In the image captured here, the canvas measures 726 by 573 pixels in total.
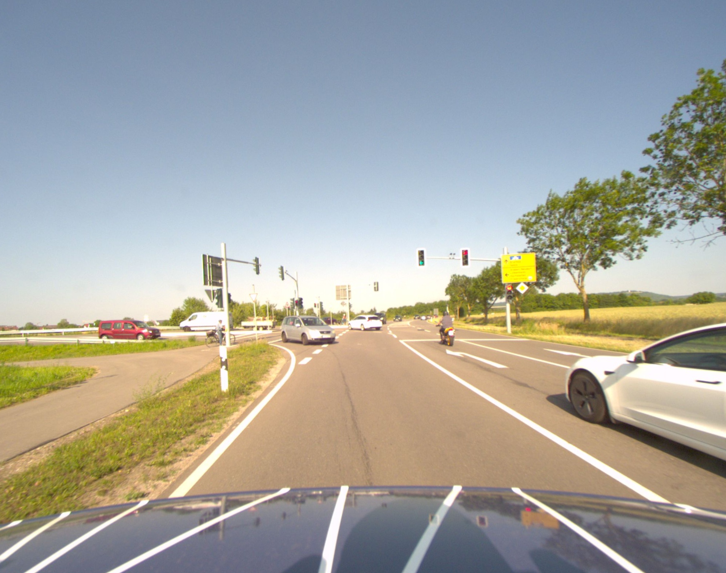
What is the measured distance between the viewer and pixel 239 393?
658 centimetres

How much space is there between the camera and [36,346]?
23238 mm

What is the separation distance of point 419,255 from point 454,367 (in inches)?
612

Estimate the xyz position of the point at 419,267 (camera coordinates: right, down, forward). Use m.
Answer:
(4.00, -1.30, 24.76)

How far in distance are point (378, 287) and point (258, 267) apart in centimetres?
2489

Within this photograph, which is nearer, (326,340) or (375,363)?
(375,363)

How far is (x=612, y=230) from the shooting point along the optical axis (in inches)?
1067

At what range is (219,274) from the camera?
1940cm

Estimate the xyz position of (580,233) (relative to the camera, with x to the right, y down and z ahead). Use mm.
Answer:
(16344, -3848, 26723)

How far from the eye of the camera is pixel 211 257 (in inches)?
746

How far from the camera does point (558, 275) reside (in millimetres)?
42110

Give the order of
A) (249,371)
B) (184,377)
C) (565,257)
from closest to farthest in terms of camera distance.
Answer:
(249,371) < (184,377) < (565,257)

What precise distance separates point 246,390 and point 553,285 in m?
43.8

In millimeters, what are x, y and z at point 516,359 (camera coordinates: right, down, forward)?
(5142, 2507, 11333)

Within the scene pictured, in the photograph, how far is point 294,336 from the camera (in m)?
18.7

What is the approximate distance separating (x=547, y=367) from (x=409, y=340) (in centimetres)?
1090

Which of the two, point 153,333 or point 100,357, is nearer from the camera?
point 100,357

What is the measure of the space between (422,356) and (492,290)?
43.8 metres

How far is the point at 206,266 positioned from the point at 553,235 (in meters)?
27.1

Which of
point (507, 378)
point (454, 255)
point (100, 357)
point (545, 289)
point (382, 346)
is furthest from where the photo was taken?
point (545, 289)

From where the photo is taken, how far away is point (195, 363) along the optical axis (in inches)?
537

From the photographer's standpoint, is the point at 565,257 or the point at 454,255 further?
the point at 565,257

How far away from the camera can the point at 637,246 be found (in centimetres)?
2717
